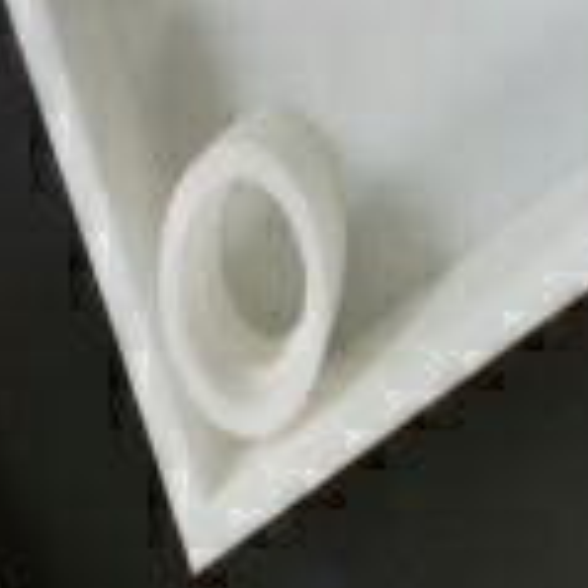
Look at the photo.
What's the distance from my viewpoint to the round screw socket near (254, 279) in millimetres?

It's 176 millimeters away.

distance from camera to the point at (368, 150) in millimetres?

About 167 millimeters from the camera.

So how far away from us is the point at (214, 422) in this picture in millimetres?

Approximately 153 millimeters.

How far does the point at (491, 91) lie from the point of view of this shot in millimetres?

Depth: 159 millimeters.

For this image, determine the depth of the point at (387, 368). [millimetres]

I'd estimate 147 millimeters.

